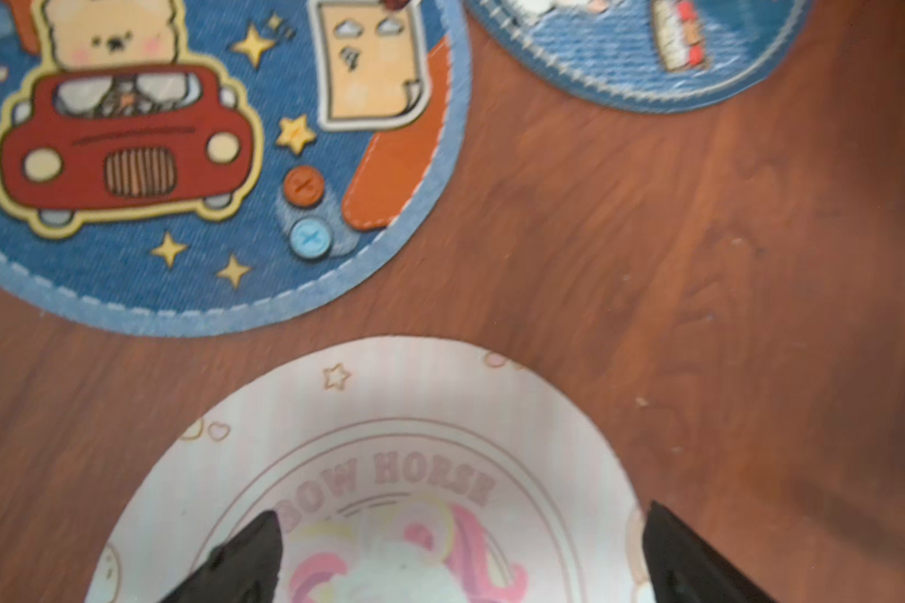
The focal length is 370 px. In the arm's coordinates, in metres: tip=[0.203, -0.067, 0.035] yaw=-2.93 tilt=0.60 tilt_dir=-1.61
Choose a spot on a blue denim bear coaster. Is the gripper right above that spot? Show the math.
Blue denim bear coaster: at (647, 43)
Spot straight below the gripper: (452, 479)
Gap right in the image ≈ 0.079 m
Gap up in the image ≈ 0.156 m
Image right, in the arm's axes = (cos(yaw), sin(yaw)) = (cos(-2.93), sin(-2.93)) = (-0.978, -0.210)
Image up, in the arm's axes = (-sin(yaw), cos(yaw)) = (0.210, -0.978)
Move = gap right × image right + gap up × image up = 0.079 × (-0.978, -0.210) + 0.156 × (0.210, -0.978) = (-0.045, -0.169) m
Target = tip + move = (0.203, -0.067) + (-0.045, -0.169) = (0.158, -0.236) m
Length of the move = √((-0.045)² + (-0.169)²) = 0.175 m
Lined up (within 0.02 m)? 0.175 ≥ 0.02, so no
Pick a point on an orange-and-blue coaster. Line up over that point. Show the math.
Orange-and-blue coaster: at (206, 134)
Spot straight below the gripper: (452, 479)
Gap right in the image ≈ -0.081 m
Gap up in the image ≈ 0.106 m
Image right, in the arm's axes = (cos(yaw), sin(yaw)) = (cos(-2.93), sin(-2.93)) = (-0.978, -0.210)
Image up, in the arm's axes = (-sin(yaw), cos(yaw)) = (0.210, -0.978)
Move = gap right × image right + gap up × image up = -0.081 × (-0.978, -0.210) + 0.106 × (0.210, -0.978) = (0.101, -0.087) m
Target = tip + move = (0.203, -0.067) + (0.101, -0.087) = (0.304, -0.154) m
Length of the move = √(0.101² + (-0.087)²) = 0.133 m
Lined up already (within 0.02 m)? 0.133 ≥ 0.02, so no
